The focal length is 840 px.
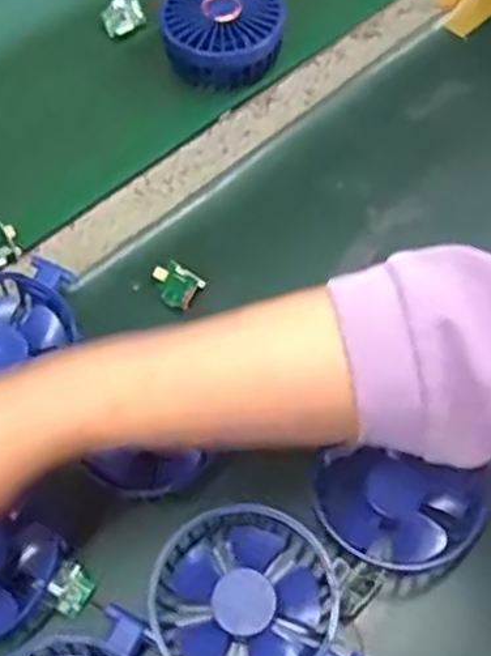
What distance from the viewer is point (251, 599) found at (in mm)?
411

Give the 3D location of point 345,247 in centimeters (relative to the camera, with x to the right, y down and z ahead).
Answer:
(6.5, -5.2, 54.0)

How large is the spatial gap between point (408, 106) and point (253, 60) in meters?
0.111

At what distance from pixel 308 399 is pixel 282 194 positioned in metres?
0.224

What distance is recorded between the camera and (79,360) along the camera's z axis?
13.26 inches

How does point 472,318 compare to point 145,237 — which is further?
point 145,237

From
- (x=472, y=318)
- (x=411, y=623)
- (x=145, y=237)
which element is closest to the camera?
(x=472, y=318)

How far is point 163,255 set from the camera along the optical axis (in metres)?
0.521

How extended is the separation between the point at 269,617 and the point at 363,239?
24.7 centimetres

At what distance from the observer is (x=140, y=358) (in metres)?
0.338

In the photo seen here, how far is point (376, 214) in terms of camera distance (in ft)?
1.778

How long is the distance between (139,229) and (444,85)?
239 mm

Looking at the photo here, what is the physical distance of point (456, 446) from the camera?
14.53 inches

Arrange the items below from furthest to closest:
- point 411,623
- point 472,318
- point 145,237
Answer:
1. point 145,237
2. point 411,623
3. point 472,318

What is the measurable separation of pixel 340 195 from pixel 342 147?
3.2 cm

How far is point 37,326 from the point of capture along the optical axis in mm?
492

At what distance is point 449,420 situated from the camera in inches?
14.06

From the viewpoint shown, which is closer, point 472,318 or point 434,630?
point 472,318

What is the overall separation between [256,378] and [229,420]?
0.020 meters

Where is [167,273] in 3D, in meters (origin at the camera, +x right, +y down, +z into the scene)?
(-0.047, -0.033, 0.506)

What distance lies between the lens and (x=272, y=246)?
0.535m

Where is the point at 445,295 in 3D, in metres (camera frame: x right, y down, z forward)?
(0.083, -0.013, 0.344)

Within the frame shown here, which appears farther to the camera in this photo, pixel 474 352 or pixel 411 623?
pixel 411 623
